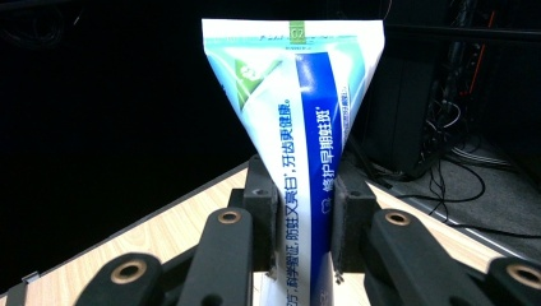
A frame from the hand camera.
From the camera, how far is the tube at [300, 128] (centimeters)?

8.3 centimeters

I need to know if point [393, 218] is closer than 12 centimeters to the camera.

yes

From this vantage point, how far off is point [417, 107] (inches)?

47.5 inches

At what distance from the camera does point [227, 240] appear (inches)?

2.4 inches

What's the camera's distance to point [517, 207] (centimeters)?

120.5 centimeters

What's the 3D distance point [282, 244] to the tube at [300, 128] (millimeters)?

37 millimeters

